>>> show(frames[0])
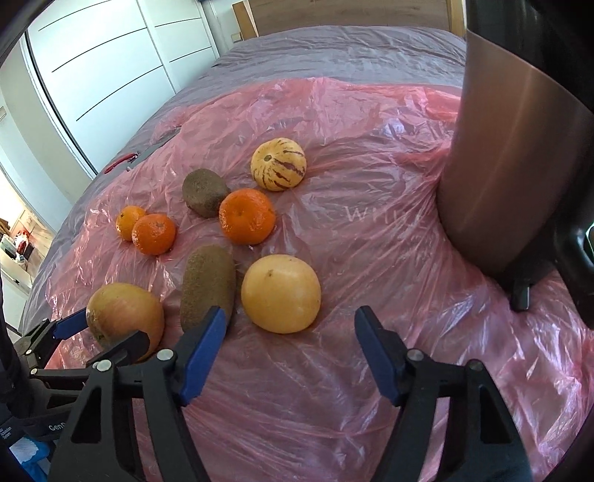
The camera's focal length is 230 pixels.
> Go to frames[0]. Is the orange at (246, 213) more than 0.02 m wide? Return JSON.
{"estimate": true}
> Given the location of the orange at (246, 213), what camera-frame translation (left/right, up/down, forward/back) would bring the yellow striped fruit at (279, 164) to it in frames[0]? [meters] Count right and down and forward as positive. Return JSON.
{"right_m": -0.024, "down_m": 0.048, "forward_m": -0.023}
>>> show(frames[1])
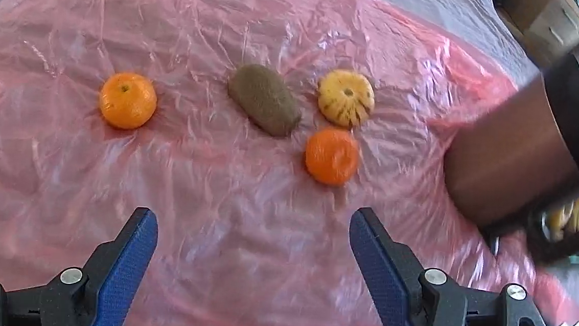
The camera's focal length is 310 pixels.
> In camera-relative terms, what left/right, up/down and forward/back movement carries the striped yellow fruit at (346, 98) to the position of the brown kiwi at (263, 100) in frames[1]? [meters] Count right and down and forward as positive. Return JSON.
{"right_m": -0.076, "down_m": 0.005, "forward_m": -0.019}
